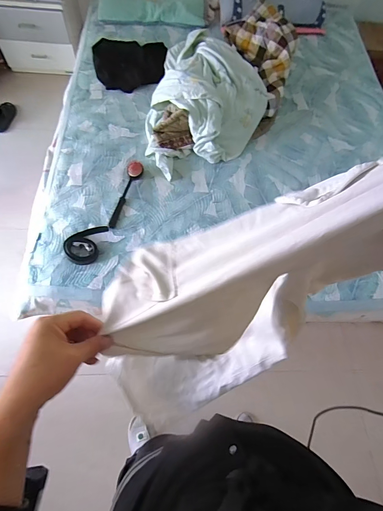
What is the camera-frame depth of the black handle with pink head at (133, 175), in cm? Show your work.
Opposite edges: (140, 162), (108, 227)
Actual size across the line of sight ≈ 31.5 cm
Apparent size = √((140 - 108)² + (227 - 162)²) = 72 px
Focal length ≈ 300 px
Distance from the camera = focal length × actual size / apparent size = 300 × 31.5 / 72 = 131.2 cm
